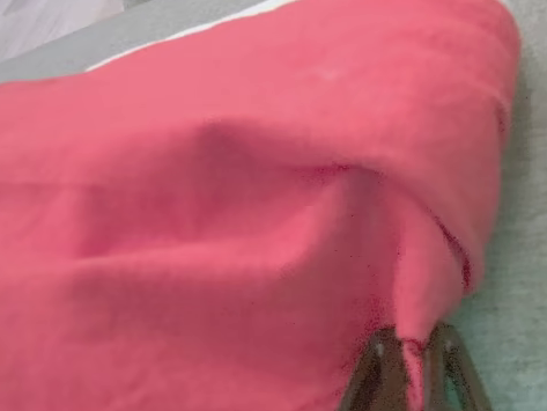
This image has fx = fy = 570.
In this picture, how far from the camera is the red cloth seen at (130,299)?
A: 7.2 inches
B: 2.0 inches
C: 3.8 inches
C
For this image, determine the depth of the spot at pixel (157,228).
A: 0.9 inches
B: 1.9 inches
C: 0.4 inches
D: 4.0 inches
D
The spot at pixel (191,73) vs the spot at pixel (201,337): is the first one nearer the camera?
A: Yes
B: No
B
